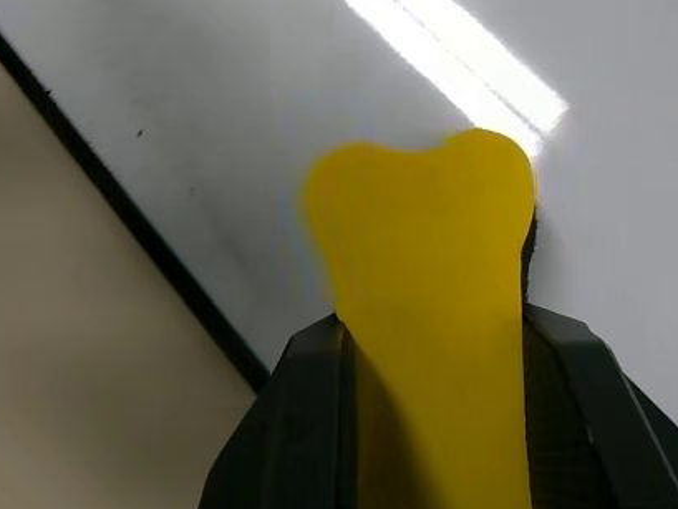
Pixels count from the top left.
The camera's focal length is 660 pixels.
> Find the depth of pixel 624,418. Measure in inches.
2.6 in.
> In this photo, does pixel 436,176 lie less than 2 in from the point the shot was taken from? Yes or no?
No.
> Depth check: which is nearer the camera, pixel 405,246 or pixel 50,70?
Pixel 405,246.
> What's the distance to pixel 224,237 from the camera position (inches)?
4.8 in.
